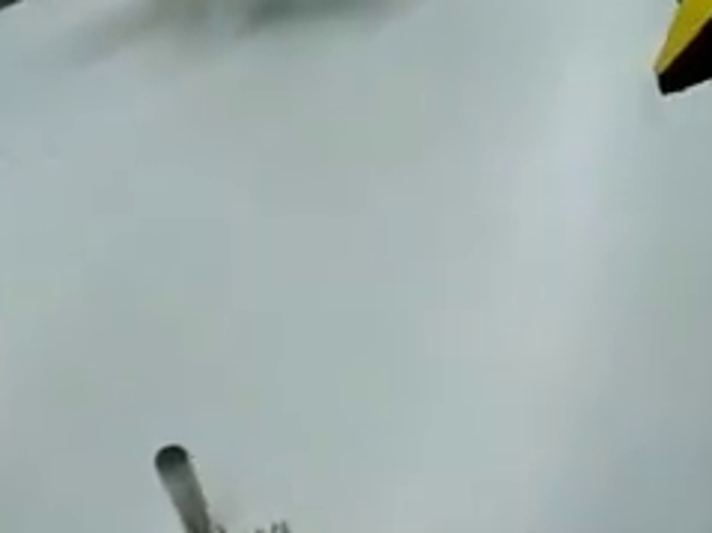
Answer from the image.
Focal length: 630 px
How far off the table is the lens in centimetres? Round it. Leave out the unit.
22
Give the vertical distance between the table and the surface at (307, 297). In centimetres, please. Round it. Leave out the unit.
0
